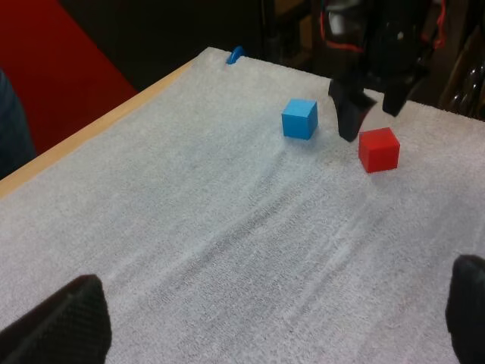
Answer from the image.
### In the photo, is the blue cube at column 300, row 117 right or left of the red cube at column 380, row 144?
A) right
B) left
B) left

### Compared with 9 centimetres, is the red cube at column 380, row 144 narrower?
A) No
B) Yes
B) Yes

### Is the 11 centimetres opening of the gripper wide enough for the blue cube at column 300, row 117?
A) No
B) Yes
B) Yes

